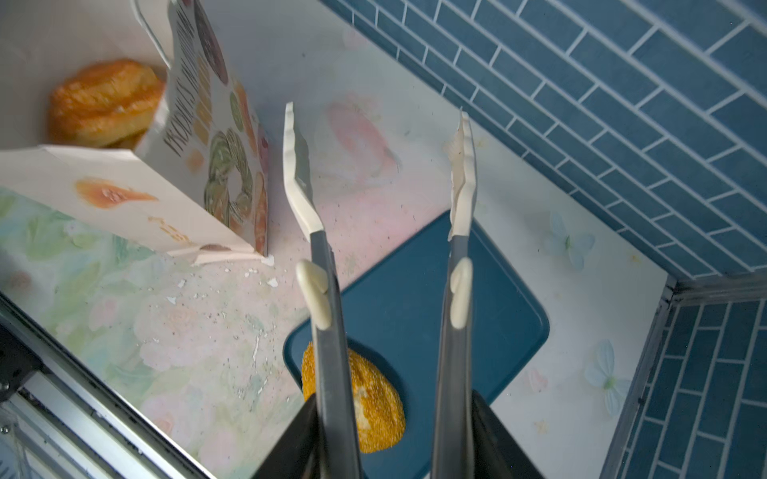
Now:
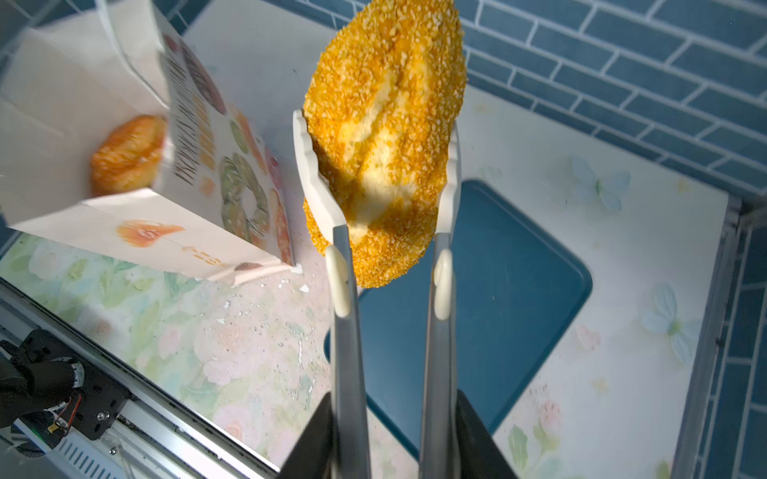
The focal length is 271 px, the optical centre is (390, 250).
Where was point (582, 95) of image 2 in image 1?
[568, 157]
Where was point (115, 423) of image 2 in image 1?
[15, 396]
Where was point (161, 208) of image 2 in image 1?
[138, 174]
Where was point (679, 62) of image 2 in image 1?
[652, 153]
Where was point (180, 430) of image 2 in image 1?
[97, 415]
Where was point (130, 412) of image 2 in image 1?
[36, 385]
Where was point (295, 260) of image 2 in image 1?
[268, 250]
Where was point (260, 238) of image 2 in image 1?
[238, 224]
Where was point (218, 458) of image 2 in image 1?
[139, 452]
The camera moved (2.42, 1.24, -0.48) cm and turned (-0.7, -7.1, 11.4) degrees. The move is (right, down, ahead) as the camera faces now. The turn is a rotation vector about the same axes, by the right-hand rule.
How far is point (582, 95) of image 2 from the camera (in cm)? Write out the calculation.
Match in image 1: (568, 157)
Lens distortion: small, but non-square pixels can throw off triangulation
Depth: about 47.8 cm
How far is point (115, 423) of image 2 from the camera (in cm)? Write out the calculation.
Match in image 1: (15, 396)
Lens distortion: small, but non-square pixels can throw off triangulation
Depth: about 41.1 cm
